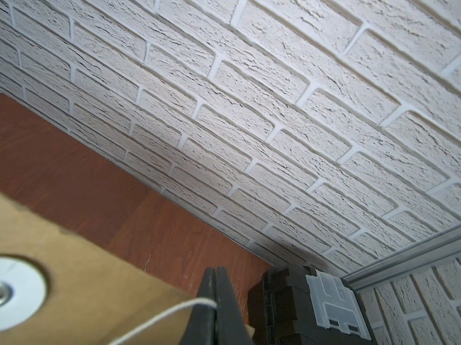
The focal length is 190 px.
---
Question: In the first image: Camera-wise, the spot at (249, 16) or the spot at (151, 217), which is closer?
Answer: spot at (249, 16)

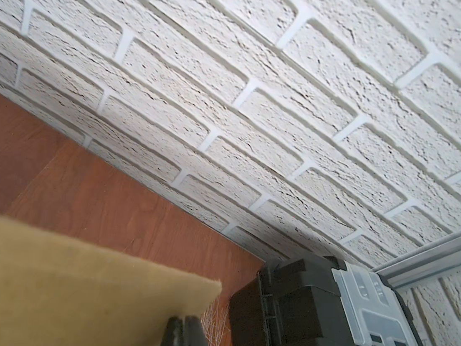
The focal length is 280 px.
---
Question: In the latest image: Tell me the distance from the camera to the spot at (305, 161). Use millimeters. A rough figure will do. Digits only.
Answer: 442

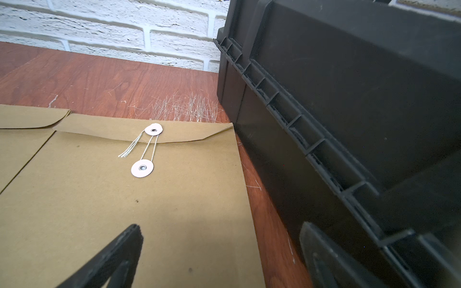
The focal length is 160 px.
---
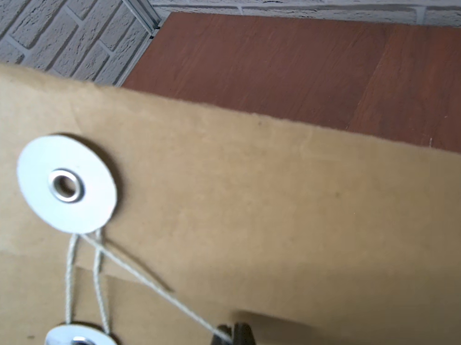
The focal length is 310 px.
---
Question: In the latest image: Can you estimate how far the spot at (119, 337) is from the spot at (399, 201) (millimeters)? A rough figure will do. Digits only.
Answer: 94

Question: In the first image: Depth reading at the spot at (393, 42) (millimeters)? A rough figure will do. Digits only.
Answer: 288

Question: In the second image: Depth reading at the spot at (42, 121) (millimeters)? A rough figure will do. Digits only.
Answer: 430

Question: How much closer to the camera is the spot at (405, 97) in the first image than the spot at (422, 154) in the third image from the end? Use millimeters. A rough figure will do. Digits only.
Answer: 102

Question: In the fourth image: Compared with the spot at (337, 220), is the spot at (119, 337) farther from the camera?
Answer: yes

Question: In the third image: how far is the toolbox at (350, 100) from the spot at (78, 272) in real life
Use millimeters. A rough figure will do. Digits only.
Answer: 154

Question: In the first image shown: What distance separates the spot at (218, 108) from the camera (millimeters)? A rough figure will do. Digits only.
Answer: 386

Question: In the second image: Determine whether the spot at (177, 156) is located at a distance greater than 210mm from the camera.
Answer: yes

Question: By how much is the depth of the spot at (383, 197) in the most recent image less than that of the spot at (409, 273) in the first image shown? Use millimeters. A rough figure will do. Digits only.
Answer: 374

